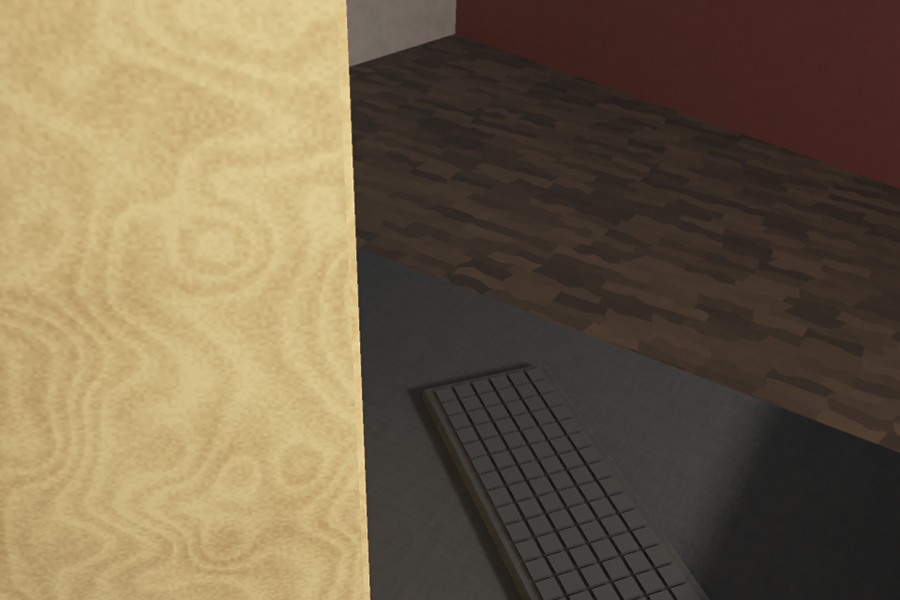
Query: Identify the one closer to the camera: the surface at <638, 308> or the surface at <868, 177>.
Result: the surface at <638, 308>
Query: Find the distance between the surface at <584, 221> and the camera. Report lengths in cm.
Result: 300 centimetres
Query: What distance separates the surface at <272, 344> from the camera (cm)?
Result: 37 centimetres
